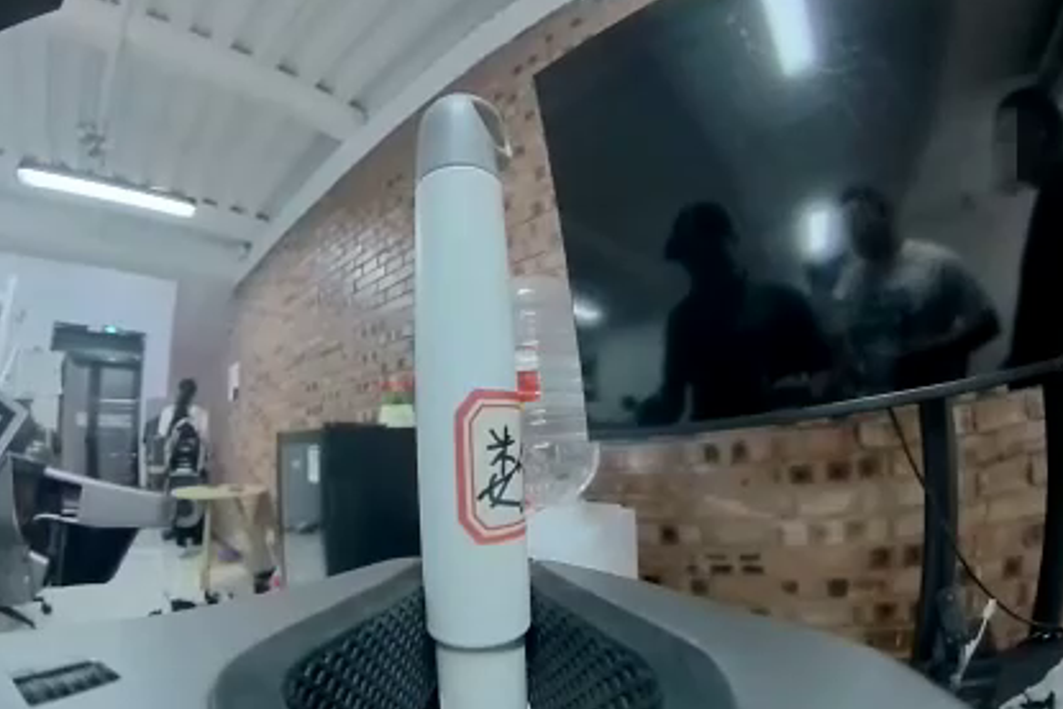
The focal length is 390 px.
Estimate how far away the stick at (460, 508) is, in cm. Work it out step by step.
Physical span ≈ 2.2 cm
Edge pixels: (421, 510), (523, 507)
Apparent span = √((523 − 421)² + (510 − 507)²) = 102 px
Distance from the camera = focal length × physical span / apparent span = 390 × 2.2 / 102 = 8.4 cm
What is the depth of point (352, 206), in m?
1.972
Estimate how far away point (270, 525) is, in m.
2.288
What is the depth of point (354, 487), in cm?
105.4
